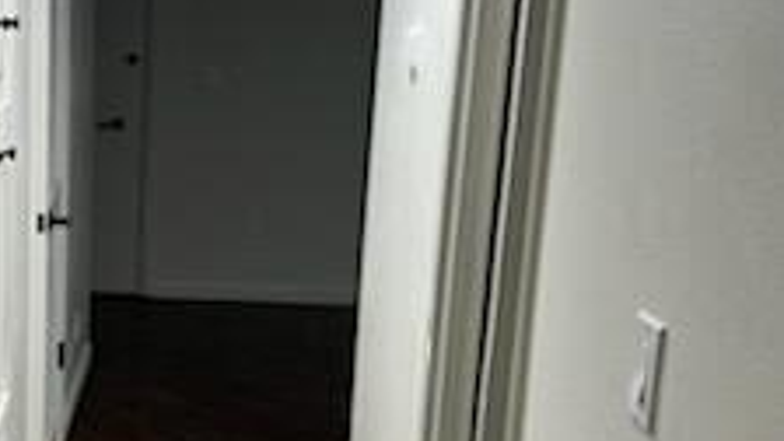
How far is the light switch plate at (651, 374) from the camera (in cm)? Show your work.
Opposite edges: (654, 314), (642, 434)
Actual size ≈ 12.5 cm
Size in the image = sqrt((654 - 642)^2 + (434 - 314)^2) = 121 px
Focal length ≈ 1180 px
Depth = focal length * actual size / size in the image = 1180 * 12.5 / 121 = 121.9 cm
